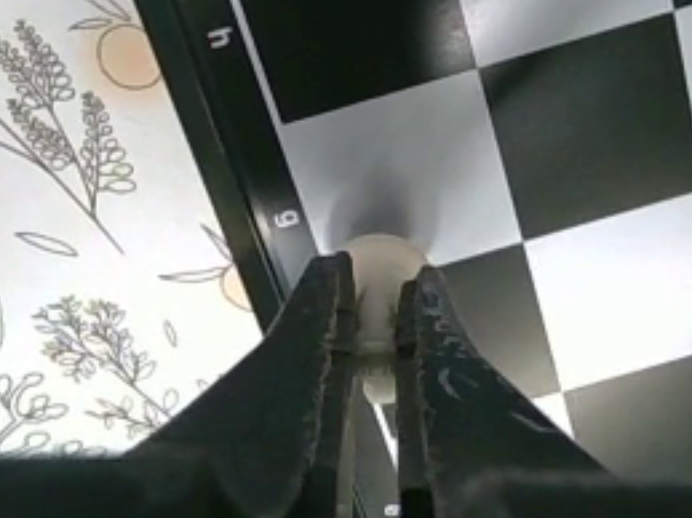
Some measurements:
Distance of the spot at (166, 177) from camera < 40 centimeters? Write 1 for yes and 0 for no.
1
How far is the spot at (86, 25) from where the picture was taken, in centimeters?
Roughly 17.0 centimeters
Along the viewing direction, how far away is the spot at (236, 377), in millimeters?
Roughly 100 millimeters
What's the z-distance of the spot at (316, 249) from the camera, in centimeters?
Roughly 17.2 centimeters
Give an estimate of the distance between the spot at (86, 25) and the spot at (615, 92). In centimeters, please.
Roughly 8.6 centimeters
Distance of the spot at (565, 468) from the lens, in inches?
Roughly 3.2 inches
